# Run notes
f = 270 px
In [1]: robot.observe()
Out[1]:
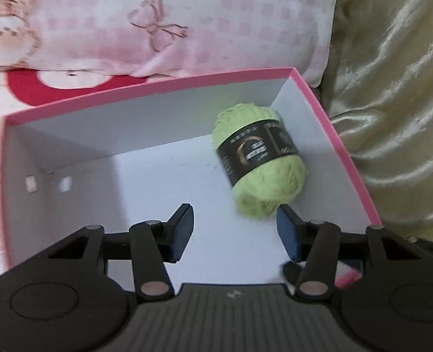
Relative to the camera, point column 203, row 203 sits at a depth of 0.29 meters.
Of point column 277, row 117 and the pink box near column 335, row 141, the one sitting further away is point column 277, row 117.
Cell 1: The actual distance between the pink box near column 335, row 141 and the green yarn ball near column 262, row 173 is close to 0.07 meters.
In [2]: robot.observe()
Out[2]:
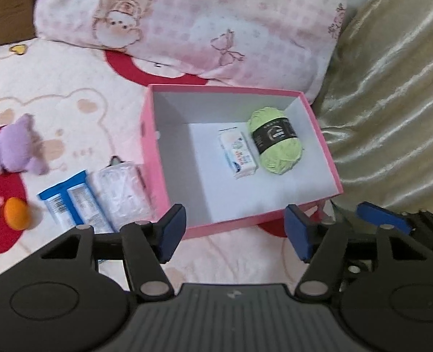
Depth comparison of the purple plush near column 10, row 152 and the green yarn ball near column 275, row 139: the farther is the green yarn ball.
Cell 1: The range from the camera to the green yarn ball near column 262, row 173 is 0.24 meters.
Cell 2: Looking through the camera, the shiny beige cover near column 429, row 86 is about 0.52 meters away.
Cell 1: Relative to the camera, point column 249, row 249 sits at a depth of 0.28 meters.
